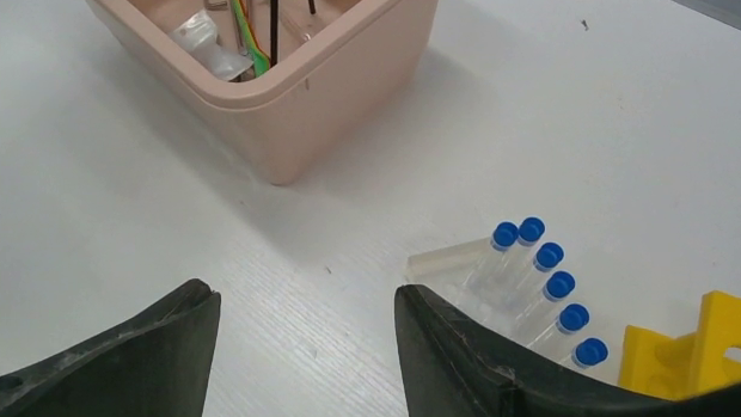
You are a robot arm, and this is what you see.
the yellow holed rack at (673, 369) fingertip range = 28.8 centimetres
